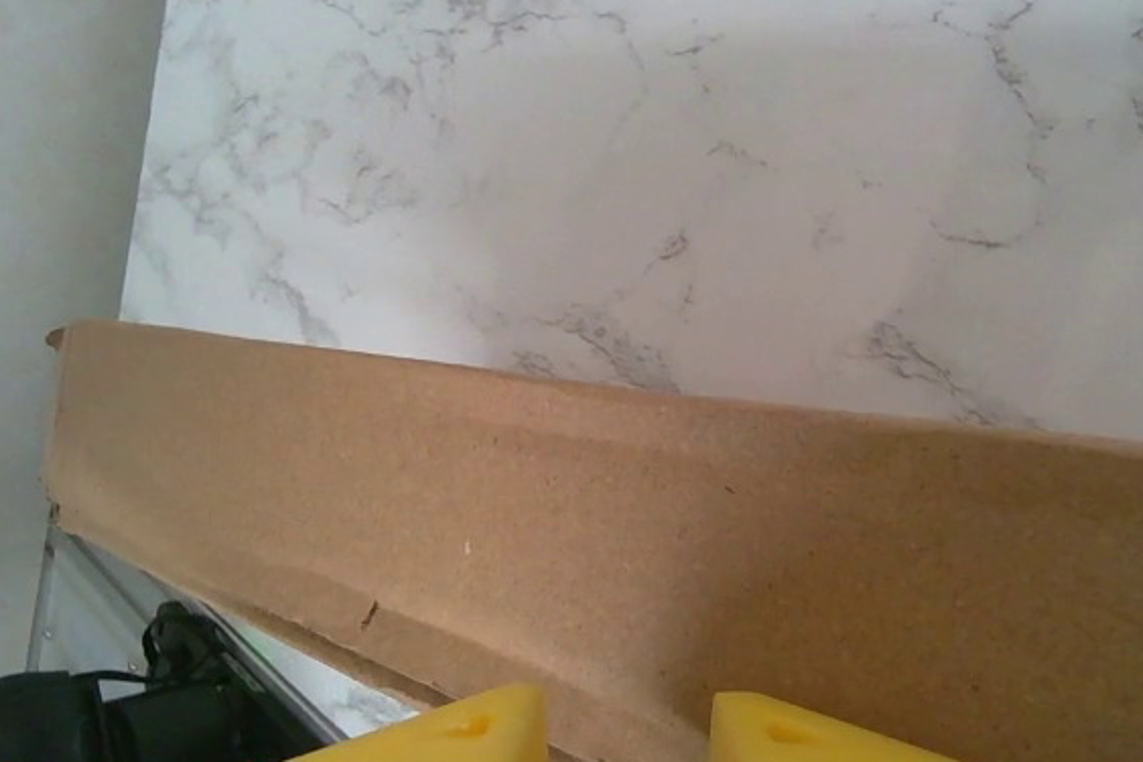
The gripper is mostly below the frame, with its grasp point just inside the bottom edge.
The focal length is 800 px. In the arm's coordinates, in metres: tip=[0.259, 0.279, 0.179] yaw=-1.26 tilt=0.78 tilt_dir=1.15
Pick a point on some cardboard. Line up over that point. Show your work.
Cardboard: at (1044, 610)
Spot straight below the gripper: (675, 708)
Error right in the image ≈ 0.043 m
Error up in the image ≈ 0.017 m
Image right, in the arm's axes = (cos(yaw), sin(yaw)) = (cos(-1.26), sin(-1.26)) = (0.306, -0.952)
Image up, in the arm's axes = (-sin(yaw), cos(yaw)) = (0.952, 0.306)
Move = error right × image right + error up × image up = 0.043 × (0.306, -0.952) + 0.017 × (0.952, 0.306) = (0.029, -0.036) m
New position = tip + move = (0.259, 0.279) + (0.029, -0.036) = (0.288, 0.243) m
Length of the move = √(0.029² + (-0.036)²) = 0.046 m
Lined up to begin with (within 0.02 m)? 0.046 ≥ 0.02, so no
